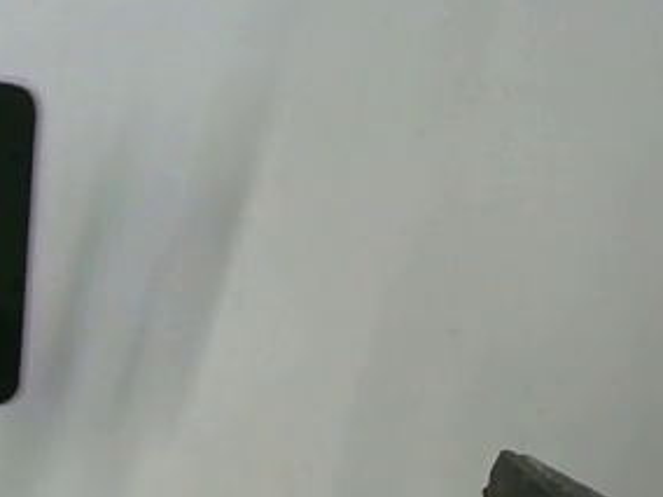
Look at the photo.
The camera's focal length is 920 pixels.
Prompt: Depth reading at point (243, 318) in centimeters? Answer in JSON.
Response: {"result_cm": 50.8}

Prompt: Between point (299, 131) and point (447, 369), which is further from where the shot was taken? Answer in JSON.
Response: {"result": "point (299, 131)"}

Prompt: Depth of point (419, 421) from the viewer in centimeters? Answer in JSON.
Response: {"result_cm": 42.5}

